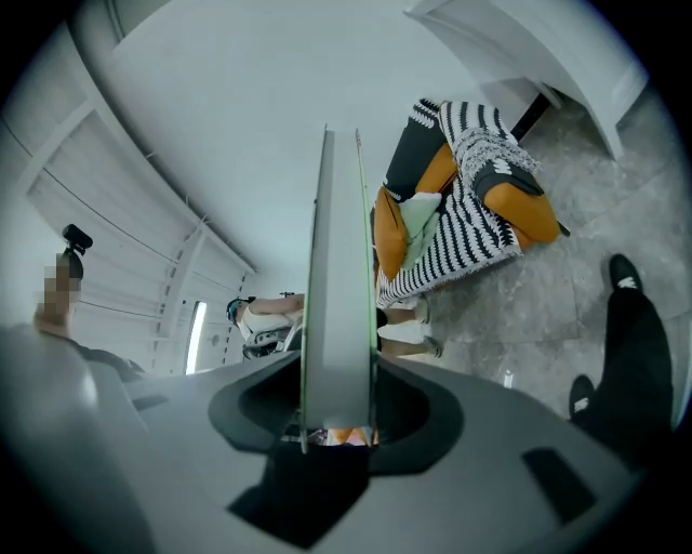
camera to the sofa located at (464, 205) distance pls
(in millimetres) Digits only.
537
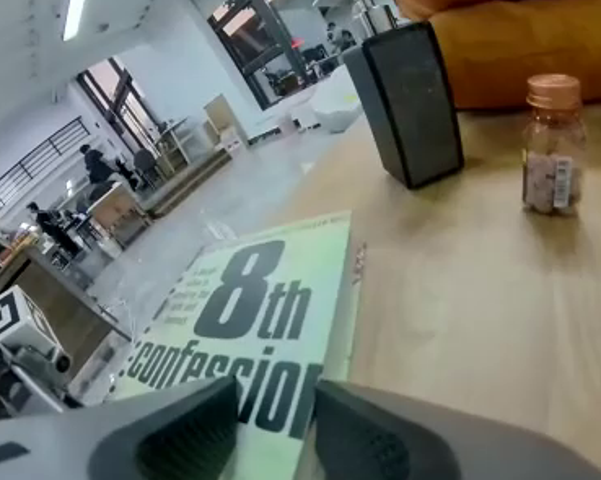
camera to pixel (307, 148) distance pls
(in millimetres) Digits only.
2264
